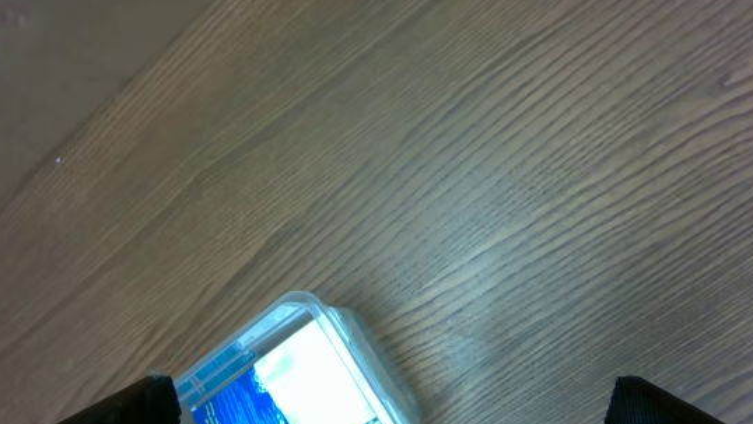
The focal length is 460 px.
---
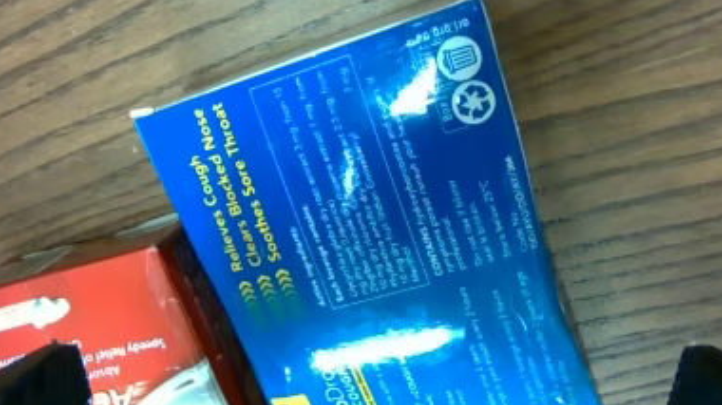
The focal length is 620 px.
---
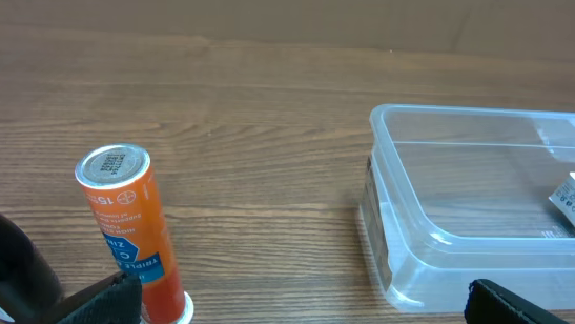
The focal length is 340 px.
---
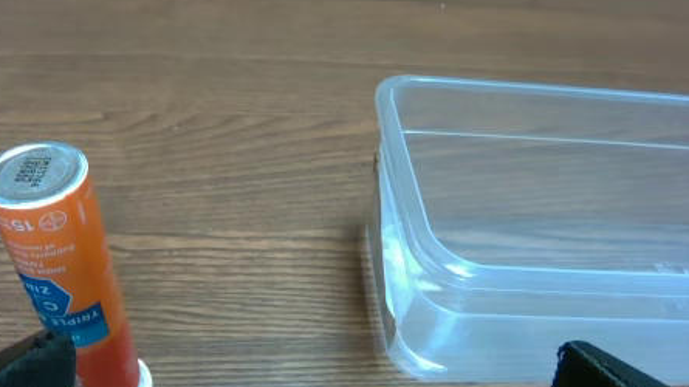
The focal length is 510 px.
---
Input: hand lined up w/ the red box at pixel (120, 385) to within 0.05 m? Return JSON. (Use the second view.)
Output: {"estimate": false}
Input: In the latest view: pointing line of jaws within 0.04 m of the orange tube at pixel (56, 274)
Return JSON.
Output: {"estimate": false}
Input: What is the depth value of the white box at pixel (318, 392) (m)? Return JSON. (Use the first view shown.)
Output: {"estimate_m": 0.338}
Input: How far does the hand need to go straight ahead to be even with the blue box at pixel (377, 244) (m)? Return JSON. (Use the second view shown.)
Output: {"estimate_m": 0.044}
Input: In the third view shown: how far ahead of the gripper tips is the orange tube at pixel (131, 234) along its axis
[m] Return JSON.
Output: {"estimate_m": 0.048}
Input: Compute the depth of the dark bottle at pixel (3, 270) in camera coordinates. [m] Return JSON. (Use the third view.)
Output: {"estimate_m": 0.170}
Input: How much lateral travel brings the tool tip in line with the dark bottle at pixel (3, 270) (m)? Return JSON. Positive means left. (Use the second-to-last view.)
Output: {"left_m": 0.150}
